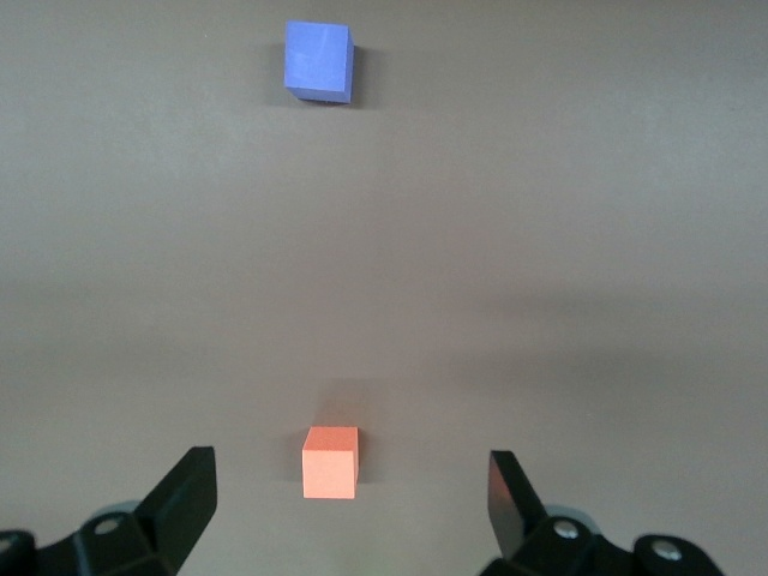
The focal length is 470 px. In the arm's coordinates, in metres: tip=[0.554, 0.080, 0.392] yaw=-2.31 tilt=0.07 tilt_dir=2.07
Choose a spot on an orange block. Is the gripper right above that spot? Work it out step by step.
Orange block: pixel (330, 461)
Where the gripper would land: (382, 278)
Offset right in the image ≈ -0.063 m
Offset up in the image ≈ -0.207 m
Image right, in the arm's axes = (cos(yaw), sin(yaw)) = (cos(-2.31), sin(-2.31)) = (-0.674, -0.739)
Image up, in the arm's axes = (-sin(yaw), cos(yaw)) = (0.739, -0.674)
Move = offset right * image right + offset up * image up = -0.063 * (-0.674, -0.739) + (-0.207) * (0.739, -0.674) = (-0.111, 0.186) m
New position = tip + move = (0.554, 0.080) + (-0.111, 0.186) = (0.443, 0.266) m
Length of the move = sqrt((-0.111)^2 + 0.186^2) = 0.217 m
Lined up (within 0.02 m)? 0.217 >= 0.02, so no
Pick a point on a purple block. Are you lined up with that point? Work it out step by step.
Purple block: pixel (319, 60)
Where the gripper would land: (382, 278)
Offset right in the image ≈ -0.055 m
Offset up in the image ≈ 0.226 m
Image right, in the arm's axes = (cos(yaw), sin(yaw)) = (cos(-2.31), sin(-2.31)) = (-0.674, -0.739)
Image up, in the arm's axes = (-sin(yaw), cos(yaw)) = (0.739, -0.674)
Move = offset right * image right + offset up * image up = -0.055 * (-0.674, -0.739) + 0.226 * (0.739, -0.674) = (0.204, -0.112) m
New position = tip + move = (0.554, 0.080) + (0.204, -0.112) = (0.758, -0.032) m
Length of the move = sqrt(0.204^2 + (-0.112)^2) = 0.233 m
Lined up (within 0.02 m)? 0.233 >= 0.02, so no
